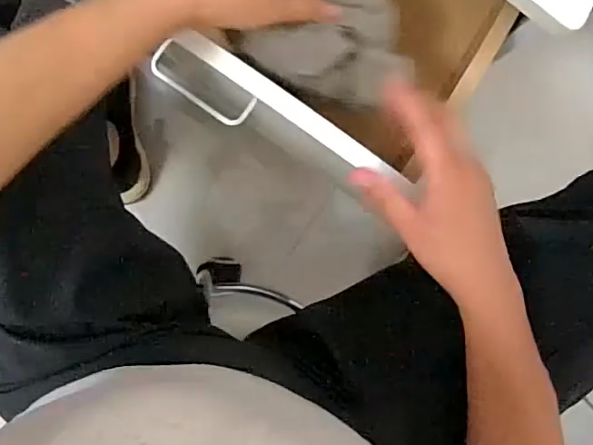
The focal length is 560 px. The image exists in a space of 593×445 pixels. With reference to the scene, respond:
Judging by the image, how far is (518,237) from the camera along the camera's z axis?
42.5 centimetres

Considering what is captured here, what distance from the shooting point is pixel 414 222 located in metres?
0.351

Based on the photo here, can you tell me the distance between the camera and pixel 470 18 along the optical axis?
1.664ft

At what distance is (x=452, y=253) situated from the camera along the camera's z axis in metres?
0.349

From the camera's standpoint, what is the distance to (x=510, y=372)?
1.171ft

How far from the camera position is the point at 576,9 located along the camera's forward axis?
37.5 cm

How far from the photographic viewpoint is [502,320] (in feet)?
1.165
